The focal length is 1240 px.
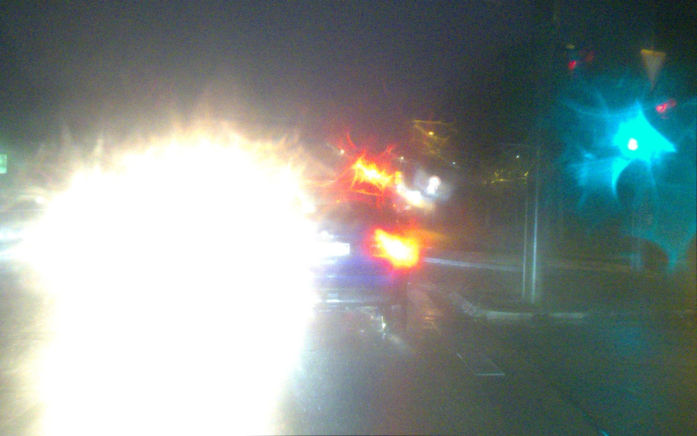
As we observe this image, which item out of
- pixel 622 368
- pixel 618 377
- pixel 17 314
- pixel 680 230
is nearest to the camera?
pixel 618 377

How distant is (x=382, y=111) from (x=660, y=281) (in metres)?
12.4

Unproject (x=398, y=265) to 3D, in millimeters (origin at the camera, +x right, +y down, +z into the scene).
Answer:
(521, 515, 12361)

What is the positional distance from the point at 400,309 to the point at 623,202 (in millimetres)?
36828

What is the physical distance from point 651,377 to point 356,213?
3.36m

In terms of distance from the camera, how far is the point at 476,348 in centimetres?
1254

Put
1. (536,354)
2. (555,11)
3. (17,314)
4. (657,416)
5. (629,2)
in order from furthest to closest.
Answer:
1. (629,2)
2. (555,11)
3. (17,314)
4. (536,354)
5. (657,416)

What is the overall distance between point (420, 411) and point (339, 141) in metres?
4.19

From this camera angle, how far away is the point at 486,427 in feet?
26.9

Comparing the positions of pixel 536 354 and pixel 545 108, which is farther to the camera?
pixel 545 108

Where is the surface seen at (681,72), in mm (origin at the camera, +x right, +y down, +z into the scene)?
(6644, -2770, 24633)

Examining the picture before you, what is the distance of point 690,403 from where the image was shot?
918cm

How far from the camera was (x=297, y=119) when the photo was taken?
12.4 meters

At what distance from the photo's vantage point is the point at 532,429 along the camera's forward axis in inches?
317

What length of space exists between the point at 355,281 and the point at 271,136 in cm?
165

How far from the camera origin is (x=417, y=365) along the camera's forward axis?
39.8 feet

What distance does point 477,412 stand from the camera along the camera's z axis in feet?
28.7

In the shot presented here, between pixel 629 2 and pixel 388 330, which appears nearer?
pixel 388 330

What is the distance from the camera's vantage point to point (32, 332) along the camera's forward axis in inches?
532

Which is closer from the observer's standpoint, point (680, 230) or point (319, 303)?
point (319, 303)

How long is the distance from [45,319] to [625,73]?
1402cm

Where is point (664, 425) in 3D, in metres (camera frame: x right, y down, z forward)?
(2.11, 1.40, 8.26)

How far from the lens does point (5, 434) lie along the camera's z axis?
7.89 meters
